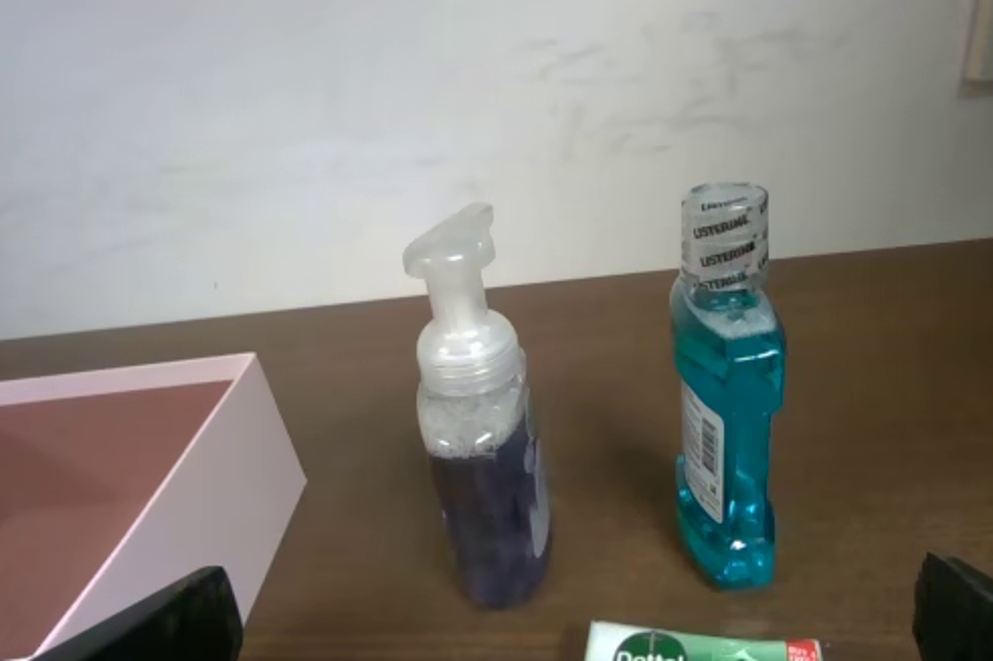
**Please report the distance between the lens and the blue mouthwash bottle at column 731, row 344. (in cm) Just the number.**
23.3

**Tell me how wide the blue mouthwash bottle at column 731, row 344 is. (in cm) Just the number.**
4.0

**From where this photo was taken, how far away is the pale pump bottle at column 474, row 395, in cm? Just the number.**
25.4

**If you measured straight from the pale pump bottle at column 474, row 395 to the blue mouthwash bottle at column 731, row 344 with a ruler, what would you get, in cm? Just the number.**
9.8

